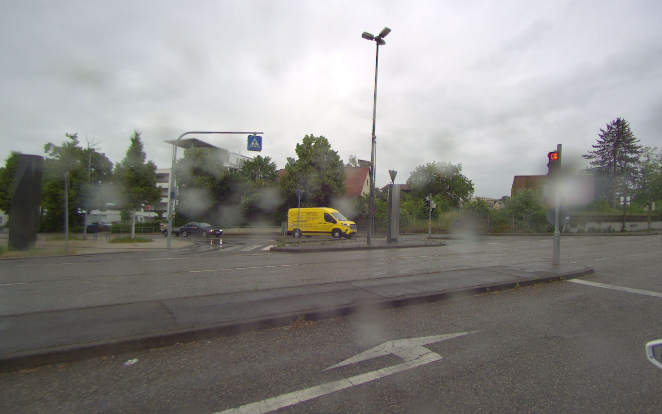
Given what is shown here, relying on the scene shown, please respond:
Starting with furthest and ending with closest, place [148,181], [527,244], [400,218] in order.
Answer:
[400,218] > [148,181] > [527,244]

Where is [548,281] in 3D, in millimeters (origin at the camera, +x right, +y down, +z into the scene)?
(4767, 1540, 7528)

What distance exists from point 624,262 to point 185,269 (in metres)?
13.4

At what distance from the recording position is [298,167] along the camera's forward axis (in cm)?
3868

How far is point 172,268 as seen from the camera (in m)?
8.43

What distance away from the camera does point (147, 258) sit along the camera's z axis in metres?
10.4

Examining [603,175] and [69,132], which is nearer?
[69,132]

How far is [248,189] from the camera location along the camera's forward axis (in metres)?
43.7

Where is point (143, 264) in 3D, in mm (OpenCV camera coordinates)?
(-5182, 1425, 9245)

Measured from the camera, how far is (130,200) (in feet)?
77.5

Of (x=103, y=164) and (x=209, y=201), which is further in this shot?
(x=103, y=164)

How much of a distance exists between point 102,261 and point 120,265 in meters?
1.03

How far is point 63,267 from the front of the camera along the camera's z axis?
8.58 meters

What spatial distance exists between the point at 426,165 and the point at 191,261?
237 ft

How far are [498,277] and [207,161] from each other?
143ft

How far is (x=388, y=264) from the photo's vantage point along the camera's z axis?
972 cm

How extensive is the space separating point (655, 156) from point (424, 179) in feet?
135

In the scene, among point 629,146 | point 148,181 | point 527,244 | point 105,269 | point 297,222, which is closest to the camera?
point 105,269

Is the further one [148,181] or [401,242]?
[148,181]

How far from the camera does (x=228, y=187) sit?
43.6 m

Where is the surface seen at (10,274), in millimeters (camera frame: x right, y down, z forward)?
(-7036, 1358, 7388)

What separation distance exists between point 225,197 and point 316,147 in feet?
46.0

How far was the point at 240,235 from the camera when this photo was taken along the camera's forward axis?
1763 inches
